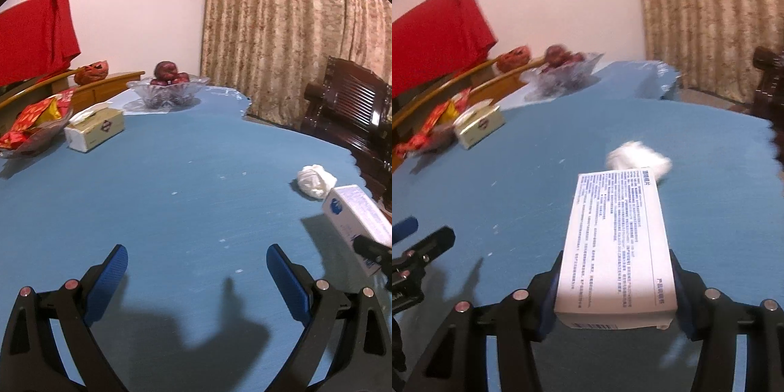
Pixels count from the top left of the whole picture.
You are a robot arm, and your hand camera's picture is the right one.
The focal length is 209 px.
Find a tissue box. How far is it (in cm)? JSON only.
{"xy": [480, 128], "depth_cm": 39.2}
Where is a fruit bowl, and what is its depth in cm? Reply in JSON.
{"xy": [561, 67], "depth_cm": 44.0}
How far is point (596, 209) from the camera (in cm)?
12.4
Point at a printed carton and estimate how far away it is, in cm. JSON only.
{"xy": [617, 241], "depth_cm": 10.7}
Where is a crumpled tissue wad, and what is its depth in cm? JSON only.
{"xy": [637, 158], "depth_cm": 19.7}
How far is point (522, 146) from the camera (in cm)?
33.6
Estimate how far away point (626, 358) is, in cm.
11.3
